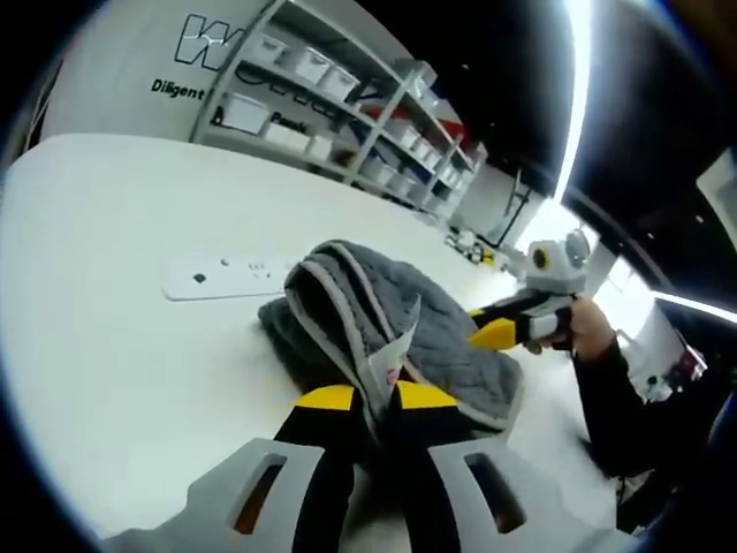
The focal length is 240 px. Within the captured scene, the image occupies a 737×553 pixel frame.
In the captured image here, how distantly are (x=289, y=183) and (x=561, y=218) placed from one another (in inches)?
238.81

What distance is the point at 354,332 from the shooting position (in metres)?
0.11

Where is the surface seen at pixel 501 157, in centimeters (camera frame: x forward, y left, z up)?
(454.2, -294.7, 271.6)

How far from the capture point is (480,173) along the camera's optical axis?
5353 millimetres

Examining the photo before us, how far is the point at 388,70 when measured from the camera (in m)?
1.67

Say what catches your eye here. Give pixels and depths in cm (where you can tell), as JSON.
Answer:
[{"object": "grey quilted towel", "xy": [392, 317]}, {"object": "flat white power strip", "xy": [225, 277], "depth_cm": 17.9}, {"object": "white table", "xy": [103, 254]}]

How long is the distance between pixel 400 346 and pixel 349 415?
1.73 inches

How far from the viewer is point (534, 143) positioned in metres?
3.07

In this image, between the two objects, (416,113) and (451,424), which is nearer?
(451,424)

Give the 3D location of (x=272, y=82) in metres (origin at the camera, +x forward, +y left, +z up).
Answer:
(1.604, 0.935, 1.812)

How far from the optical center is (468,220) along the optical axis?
5581 millimetres

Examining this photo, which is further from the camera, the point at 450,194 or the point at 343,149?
the point at 450,194

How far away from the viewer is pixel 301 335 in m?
0.13

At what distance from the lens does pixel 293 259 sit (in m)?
0.26

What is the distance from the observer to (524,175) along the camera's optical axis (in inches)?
182.67

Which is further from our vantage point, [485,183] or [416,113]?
[485,183]

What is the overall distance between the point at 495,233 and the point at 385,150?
85.41 inches

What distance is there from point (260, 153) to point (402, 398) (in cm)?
258.7
